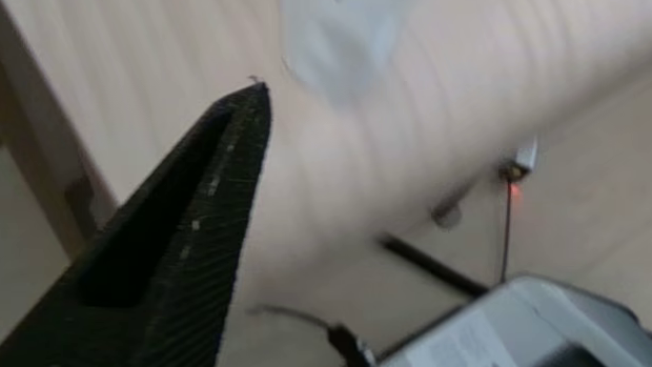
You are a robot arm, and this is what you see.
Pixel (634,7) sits 11 inches from the camera.
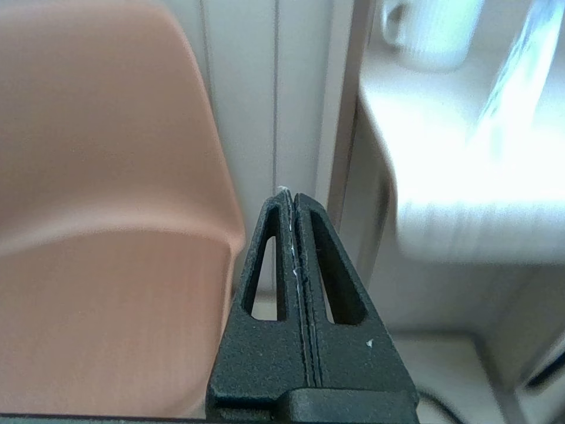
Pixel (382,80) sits 17 inches from the camera.
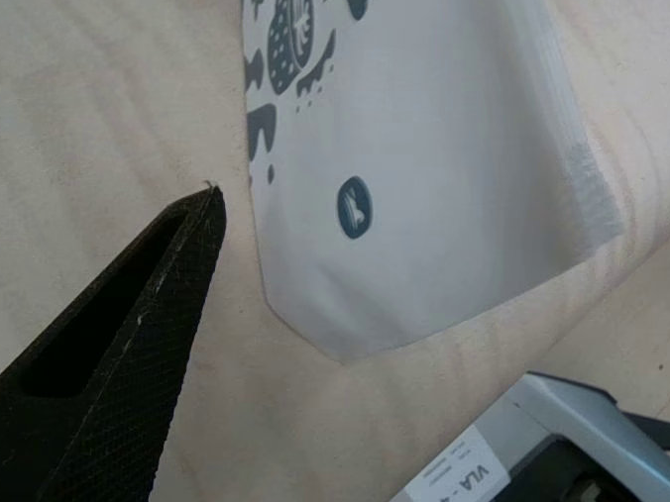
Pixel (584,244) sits 3 inches from the camera.
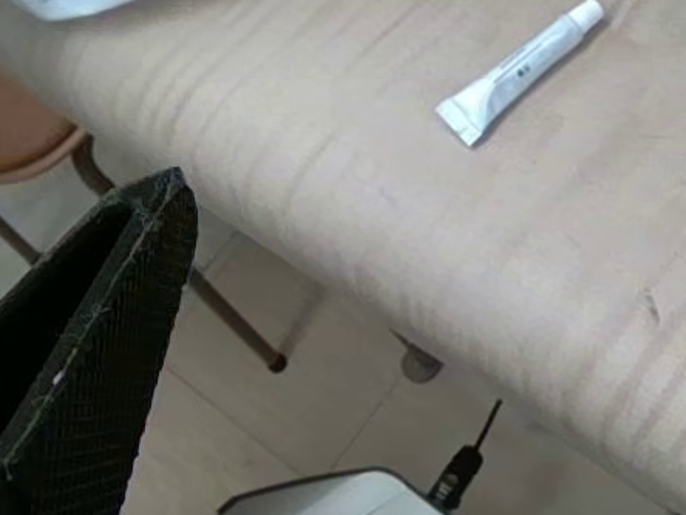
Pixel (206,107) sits 17 inches from the camera.
